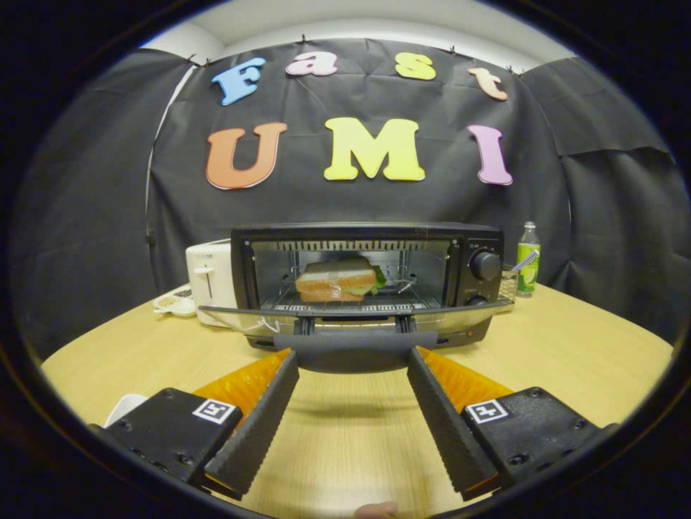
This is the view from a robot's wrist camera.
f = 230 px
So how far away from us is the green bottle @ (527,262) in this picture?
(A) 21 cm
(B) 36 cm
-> B
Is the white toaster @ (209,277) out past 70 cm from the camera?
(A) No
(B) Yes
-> A
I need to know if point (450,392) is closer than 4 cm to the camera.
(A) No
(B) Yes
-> A
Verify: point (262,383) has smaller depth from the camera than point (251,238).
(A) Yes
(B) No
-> A
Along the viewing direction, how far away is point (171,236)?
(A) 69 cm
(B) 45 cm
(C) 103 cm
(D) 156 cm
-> A
